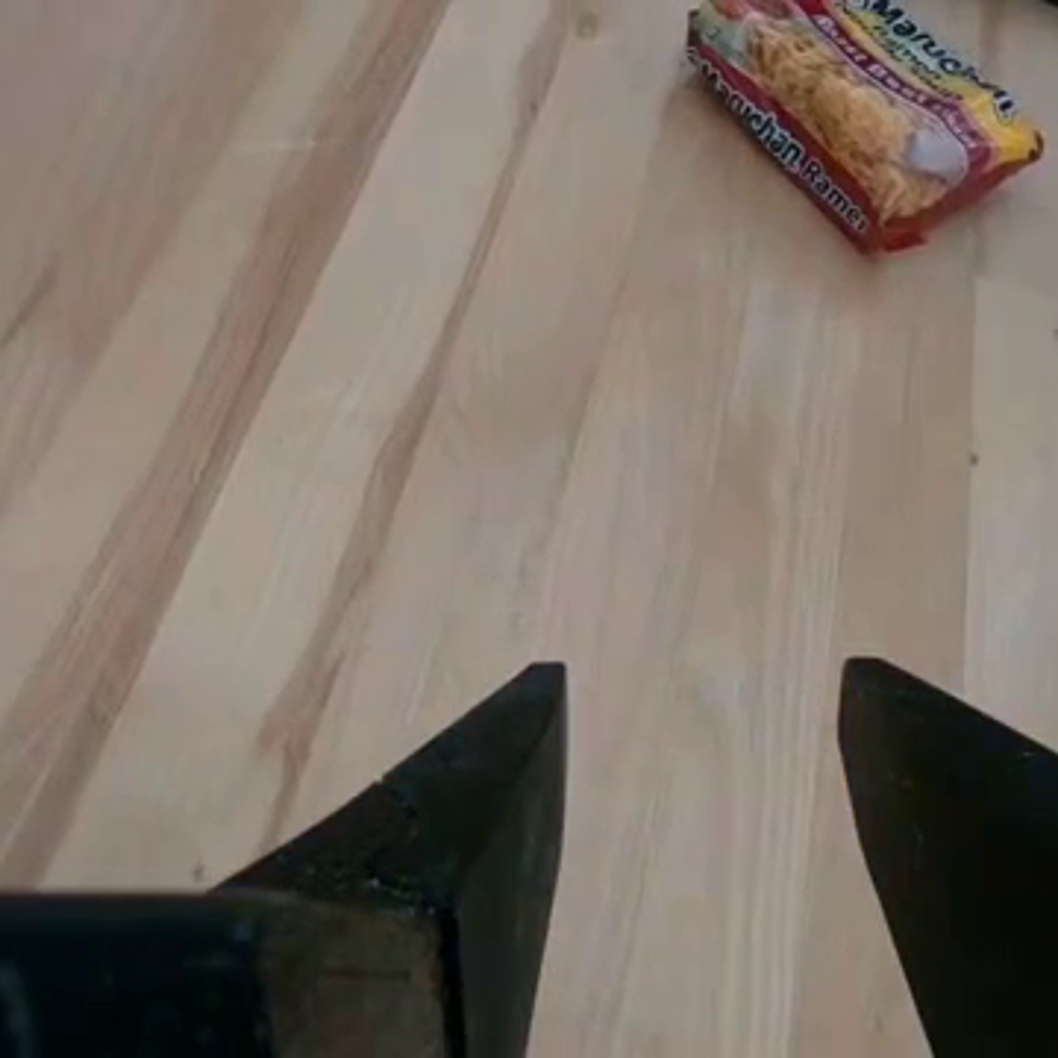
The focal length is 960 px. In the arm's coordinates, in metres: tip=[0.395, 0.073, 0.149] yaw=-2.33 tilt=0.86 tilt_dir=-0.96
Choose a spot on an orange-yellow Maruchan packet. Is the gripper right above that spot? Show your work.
Orange-yellow Maruchan packet: at (877, 116)
Spot straight below the gripper: (516, 880)
Offset right in the picture ≈ 0.115 m
Offset up in the picture ≈ 0.264 m
Picture right, in the arm's axes = (cos(yaw), sin(yaw)) = (cos(-2.33), sin(-2.33)) = (-0.688, -0.725)
Picture up, in the arm's axes = (-sin(yaw), cos(yaw)) = (0.725, -0.688)
Move = offset right × picture right + offset up × picture up = 0.115 × (-0.688, -0.725) + 0.264 × (0.725, -0.688) = (0.112, -0.265) m
Goal = tip + move = (0.395, 0.073) + (0.112, -0.265) = (0.507, -0.192) m
Distance to move = √(0.112² + (-0.265)²) = 0.288 m
Lined up (within 0.02 m)? 0.288 ≥ 0.02, so no
